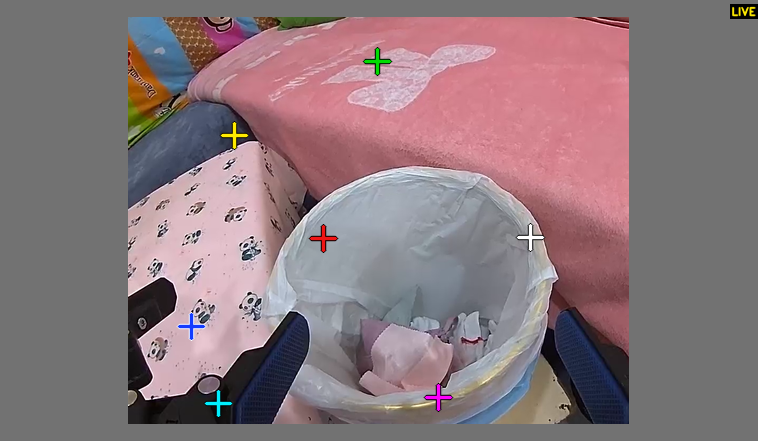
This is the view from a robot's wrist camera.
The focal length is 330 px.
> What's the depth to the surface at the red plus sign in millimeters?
352
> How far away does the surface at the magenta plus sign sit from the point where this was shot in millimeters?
187
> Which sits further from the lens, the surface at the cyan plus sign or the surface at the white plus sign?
surface at the white plus sign
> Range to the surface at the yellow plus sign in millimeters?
829
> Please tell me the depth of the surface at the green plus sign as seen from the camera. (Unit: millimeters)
561
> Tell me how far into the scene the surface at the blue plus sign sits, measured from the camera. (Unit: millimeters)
294
